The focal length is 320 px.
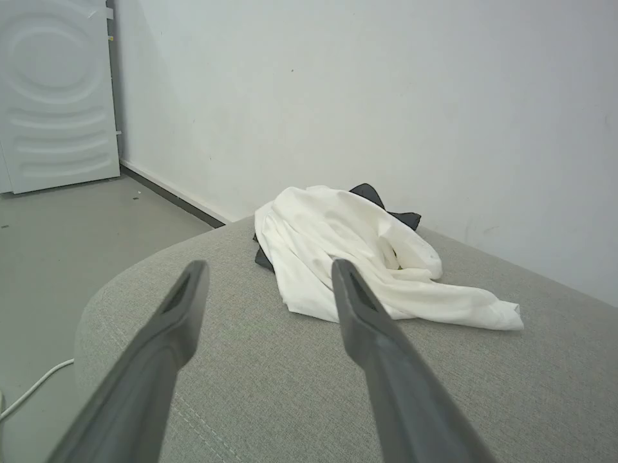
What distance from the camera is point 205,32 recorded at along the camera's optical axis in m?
0.911

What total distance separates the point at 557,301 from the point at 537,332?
3.82 inches

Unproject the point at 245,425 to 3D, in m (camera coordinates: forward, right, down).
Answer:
(0.232, -0.047, 0.144)

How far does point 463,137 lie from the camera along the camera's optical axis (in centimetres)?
62.8

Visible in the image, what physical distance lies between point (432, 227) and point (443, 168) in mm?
131

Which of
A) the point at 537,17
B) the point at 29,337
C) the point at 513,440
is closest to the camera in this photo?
the point at 513,440

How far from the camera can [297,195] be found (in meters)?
0.379

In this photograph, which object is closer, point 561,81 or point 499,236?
point 561,81

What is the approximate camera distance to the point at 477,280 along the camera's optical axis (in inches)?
15.97

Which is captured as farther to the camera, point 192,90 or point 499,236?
point 192,90

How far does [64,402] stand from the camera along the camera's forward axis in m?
0.525

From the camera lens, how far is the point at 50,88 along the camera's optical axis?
1.043 metres

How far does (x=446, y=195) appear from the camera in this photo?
0.682 m

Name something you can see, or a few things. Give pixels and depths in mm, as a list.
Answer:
- washing machine [33, 97]: 1012 mm
- garment [366, 256]: 334 mm

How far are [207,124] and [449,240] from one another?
85.2cm

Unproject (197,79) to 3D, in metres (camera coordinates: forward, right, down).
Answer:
(0.993, -0.367, -0.501)

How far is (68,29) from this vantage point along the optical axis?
39.80 inches

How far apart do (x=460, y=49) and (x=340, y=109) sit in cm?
26.9
